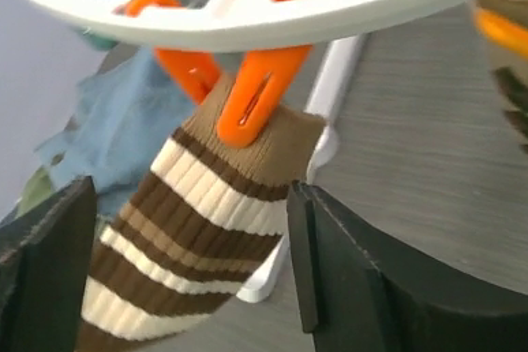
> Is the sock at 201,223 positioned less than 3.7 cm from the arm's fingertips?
no
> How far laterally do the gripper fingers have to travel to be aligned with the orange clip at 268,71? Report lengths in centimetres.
That's 2.4 cm right.
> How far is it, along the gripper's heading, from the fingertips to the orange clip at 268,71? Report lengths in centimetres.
4.8 cm or so.
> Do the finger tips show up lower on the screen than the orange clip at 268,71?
Yes.
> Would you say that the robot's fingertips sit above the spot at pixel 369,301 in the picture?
Yes.
